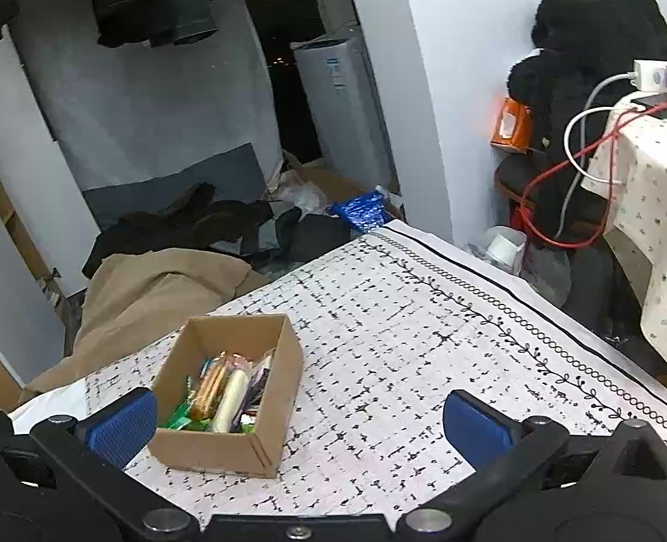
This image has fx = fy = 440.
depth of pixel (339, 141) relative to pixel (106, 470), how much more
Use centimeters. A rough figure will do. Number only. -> 165
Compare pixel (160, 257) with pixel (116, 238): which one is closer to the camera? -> pixel (160, 257)
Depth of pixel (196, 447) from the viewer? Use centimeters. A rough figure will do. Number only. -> 44
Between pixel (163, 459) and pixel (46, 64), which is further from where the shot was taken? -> pixel (46, 64)
